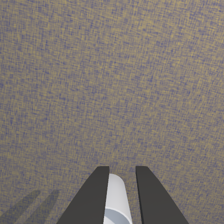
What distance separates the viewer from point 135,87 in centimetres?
32.3

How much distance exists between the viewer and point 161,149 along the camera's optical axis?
349mm

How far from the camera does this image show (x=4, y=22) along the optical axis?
313 mm

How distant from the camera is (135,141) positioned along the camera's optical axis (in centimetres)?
34.9

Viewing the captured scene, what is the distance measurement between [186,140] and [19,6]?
37.3 cm

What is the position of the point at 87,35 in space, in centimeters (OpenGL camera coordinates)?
(-4.0, 12.9, -30.8)

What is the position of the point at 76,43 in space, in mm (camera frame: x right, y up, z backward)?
(-59, 116, -312)

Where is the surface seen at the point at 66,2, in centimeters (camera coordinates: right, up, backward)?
(-7.2, 17.7, -29.8)

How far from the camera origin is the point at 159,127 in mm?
338

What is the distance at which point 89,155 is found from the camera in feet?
1.189

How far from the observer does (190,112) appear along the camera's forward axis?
327 millimetres

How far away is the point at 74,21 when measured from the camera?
304 mm

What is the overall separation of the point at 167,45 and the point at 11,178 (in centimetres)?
40.0

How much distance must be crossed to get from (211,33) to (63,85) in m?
0.270

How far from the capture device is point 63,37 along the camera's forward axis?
0.311m
